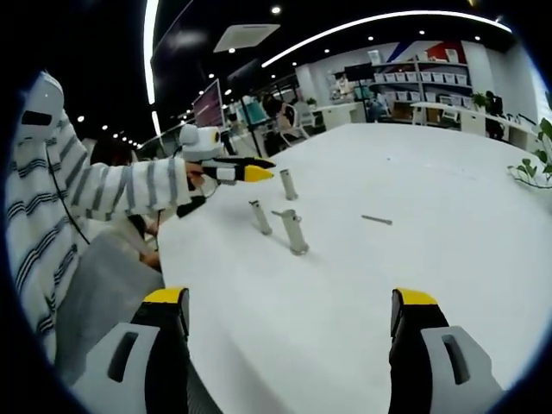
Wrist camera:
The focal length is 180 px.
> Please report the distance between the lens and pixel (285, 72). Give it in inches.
The depth is 188.9 in.
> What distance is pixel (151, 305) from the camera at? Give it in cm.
7.0 cm, roughly.
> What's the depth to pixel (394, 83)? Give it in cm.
I'd say 325.4 cm.
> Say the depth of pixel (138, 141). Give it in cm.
I'd estimate 383.8 cm.
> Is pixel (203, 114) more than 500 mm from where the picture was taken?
yes
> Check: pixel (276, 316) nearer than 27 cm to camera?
yes
